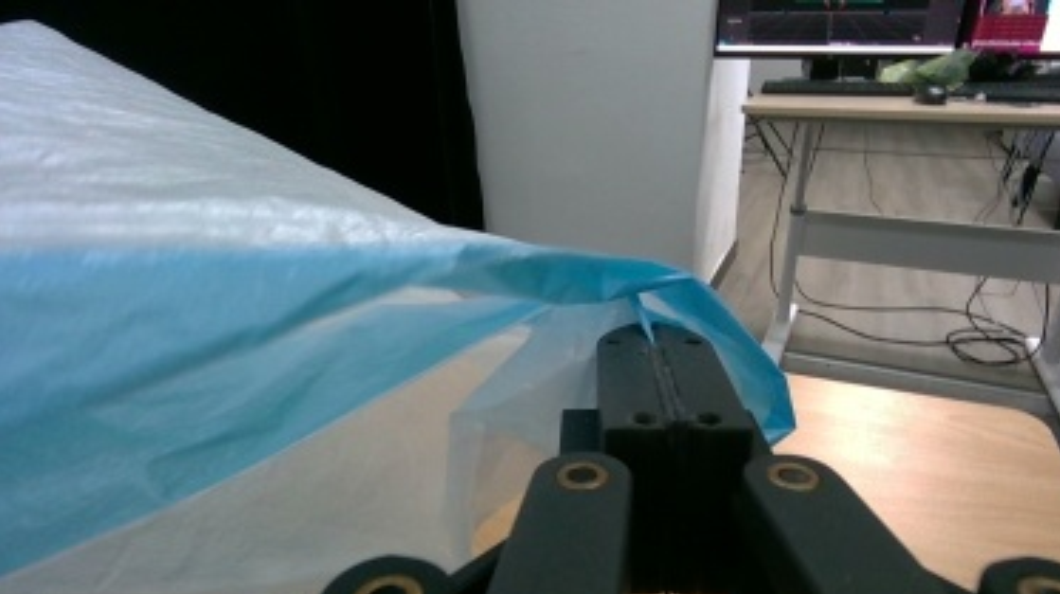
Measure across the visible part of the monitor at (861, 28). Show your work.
True size ≈ 58.7 cm
Opposite edges: (717, 28), (959, 28)
Apparent size = 959 - 717 = 242 px
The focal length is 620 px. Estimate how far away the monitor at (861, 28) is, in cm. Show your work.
Distance = focal length · true size / apparent size = 620 · 58.7 / 242 = 150.4 cm
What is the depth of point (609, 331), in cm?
12.6
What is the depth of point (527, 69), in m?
1.772
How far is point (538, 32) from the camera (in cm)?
171.9
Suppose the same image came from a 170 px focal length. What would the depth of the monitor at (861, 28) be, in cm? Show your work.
Distance = focal length · true size / apparent size = 170 · 58.7 / 242 = 41.2 cm
